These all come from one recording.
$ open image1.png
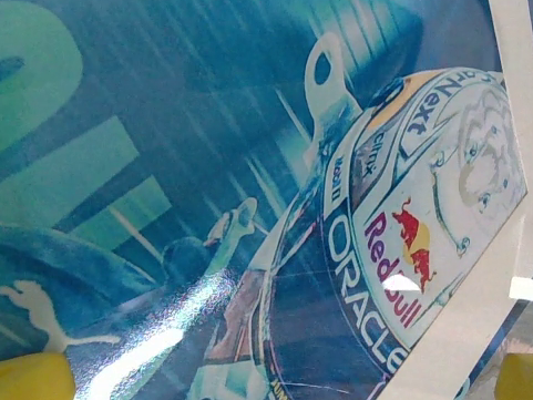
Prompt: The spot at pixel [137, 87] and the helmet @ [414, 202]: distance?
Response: 4.2 in.

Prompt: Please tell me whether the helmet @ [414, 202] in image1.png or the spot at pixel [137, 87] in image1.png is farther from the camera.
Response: The helmet @ [414, 202] in image1.png.

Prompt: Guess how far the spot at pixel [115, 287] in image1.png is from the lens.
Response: 3.9 in.

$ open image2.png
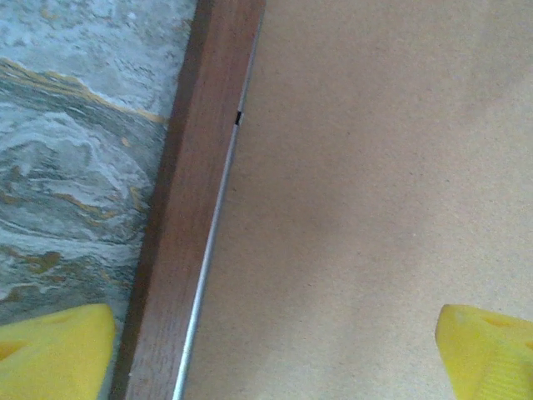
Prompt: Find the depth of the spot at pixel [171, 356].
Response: 4.2 in.

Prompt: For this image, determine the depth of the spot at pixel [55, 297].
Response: 3.6 in.

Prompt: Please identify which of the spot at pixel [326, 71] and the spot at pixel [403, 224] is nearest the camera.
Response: The spot at pixel [326, 71].

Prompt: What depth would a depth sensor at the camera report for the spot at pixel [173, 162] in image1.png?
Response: 4.0 in.

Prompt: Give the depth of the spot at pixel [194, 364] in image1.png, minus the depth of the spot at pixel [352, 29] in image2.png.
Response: -1.2 in.

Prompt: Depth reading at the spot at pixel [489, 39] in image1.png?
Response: 6.7 in.

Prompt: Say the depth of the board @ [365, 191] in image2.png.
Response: 6.3 in.

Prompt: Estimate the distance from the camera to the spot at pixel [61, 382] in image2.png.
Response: 2.9 in.

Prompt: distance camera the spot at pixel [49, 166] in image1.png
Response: 3.4 in.

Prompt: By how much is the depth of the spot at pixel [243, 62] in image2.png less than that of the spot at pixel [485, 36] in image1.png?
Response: 2.4 in.

